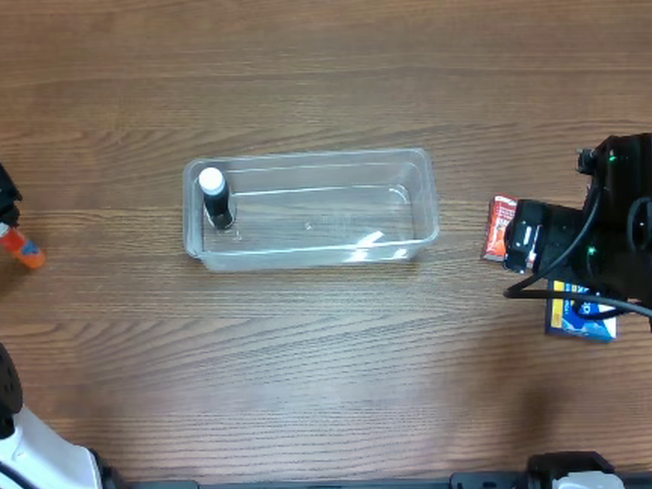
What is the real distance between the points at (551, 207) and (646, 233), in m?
0.13
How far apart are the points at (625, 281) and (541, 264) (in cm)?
13.4
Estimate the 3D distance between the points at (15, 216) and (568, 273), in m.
0.57
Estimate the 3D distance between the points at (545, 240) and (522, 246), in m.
0.03
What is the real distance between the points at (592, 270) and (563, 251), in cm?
4.5
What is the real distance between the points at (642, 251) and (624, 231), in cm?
7.9
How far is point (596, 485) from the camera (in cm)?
64.8
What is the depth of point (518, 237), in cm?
62.7
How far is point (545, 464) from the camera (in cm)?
69.4
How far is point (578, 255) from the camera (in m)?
0.59
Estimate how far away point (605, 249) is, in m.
0.54
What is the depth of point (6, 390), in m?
0.49
